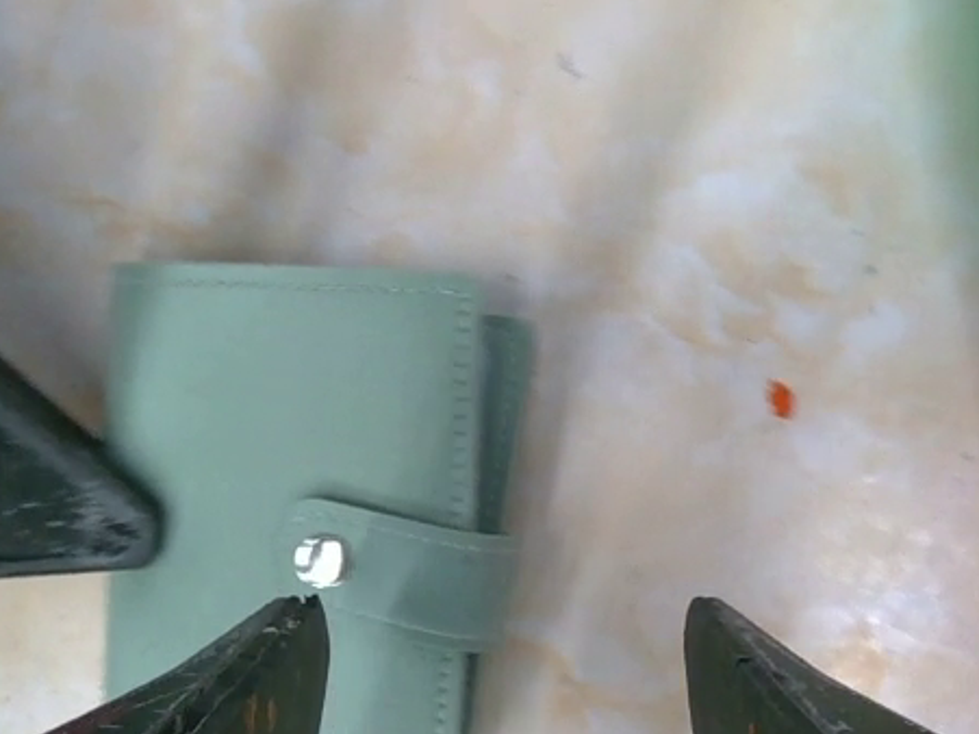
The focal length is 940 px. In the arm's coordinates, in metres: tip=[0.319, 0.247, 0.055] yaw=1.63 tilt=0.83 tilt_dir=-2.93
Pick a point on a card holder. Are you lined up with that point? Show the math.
Card holder: pixel (315, 385)
Spot straight below the gripper: (532, 582)
Error right in the image: about -0.037 m
Error up in the image: about 0.038 m
Image right, in the arm's axes = (cos(yaw), sin(yaw)) = (cos(1.63), sin(1.63)) = (-0.059, 0.998)
Image up, in the arm's axes = (-sin(yaw), cos(yaw)) = (-0.998, -0.059)
Move = error right * image right + error up * image up = -0.037 * (-0.059, 0.998) + 0.038 * (-0.998, -0.059) = (-0.036, -0.039) m
New position = tip + move = (0.319, 0.247) + (-0.036, -0.039) = (0.283, 0.208) m
Distance to move = sqrt((-0.036)^2 + (-0.039)^2) = 0.053 m
Lined up (within 0.02 m)? 0.053 >= 0.02, so no
